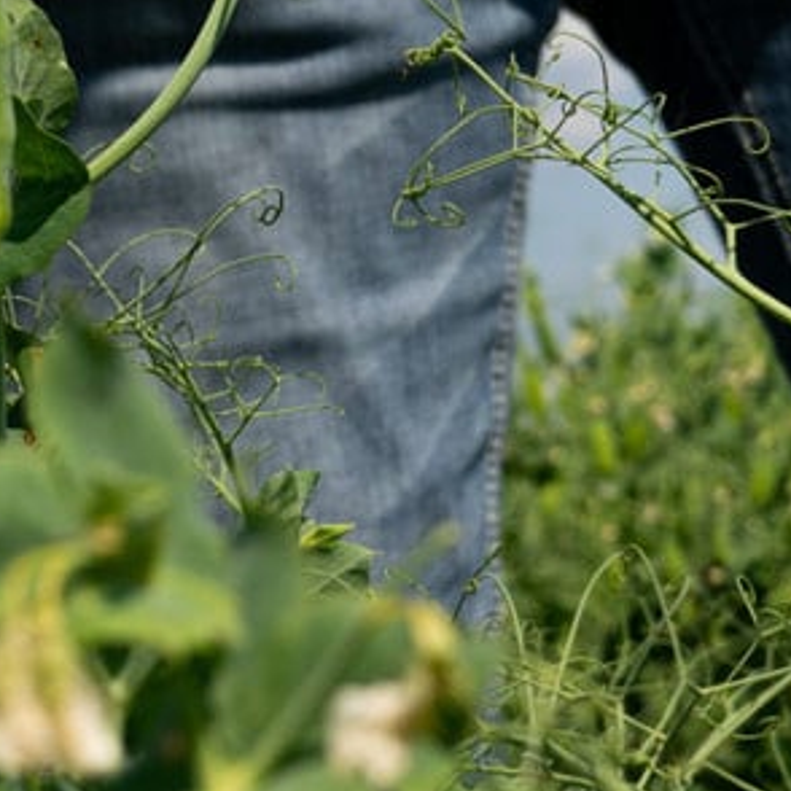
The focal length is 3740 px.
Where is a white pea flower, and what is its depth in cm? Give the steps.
Location: (44, 706)
Endpoints: (4, 625), (79, 776)
Apparent size = √((79 − 4)² + (776 − 625)²) = 169 px
True size ≈ 2.0 cm
Distance = focal length × true size / apparent size = 3740 × 2.0 / 169 = 44.3 cm
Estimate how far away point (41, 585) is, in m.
0.45
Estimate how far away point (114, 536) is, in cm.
45.2
